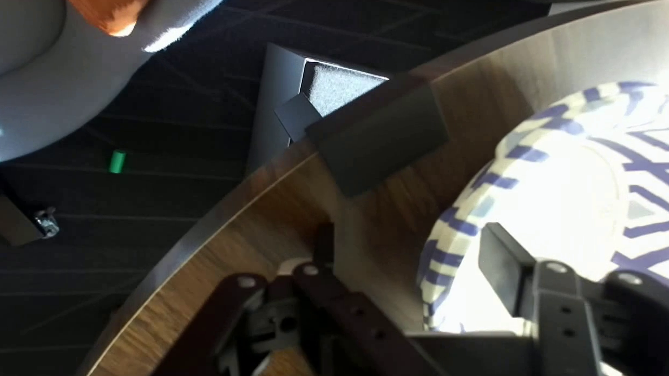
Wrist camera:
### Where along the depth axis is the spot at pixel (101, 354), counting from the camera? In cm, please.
approx. 16.2 centimetres

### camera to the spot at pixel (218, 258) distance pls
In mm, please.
approx. 159 millimetres

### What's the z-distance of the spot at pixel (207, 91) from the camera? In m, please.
approx. 1.079 metres

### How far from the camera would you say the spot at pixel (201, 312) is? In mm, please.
approx. 99 millimetres

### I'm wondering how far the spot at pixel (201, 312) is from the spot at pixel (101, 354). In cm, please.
approx. 9.5 centimetres

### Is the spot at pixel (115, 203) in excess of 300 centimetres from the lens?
nope

